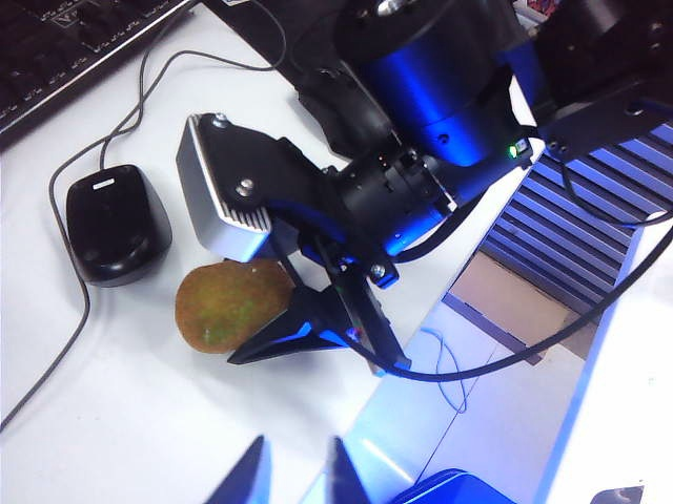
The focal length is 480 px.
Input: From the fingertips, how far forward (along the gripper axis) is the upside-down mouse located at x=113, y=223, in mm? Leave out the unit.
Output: 203
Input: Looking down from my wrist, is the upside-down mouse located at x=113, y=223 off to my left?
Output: yep
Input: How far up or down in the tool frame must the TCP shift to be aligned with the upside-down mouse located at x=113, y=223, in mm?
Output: 48 down
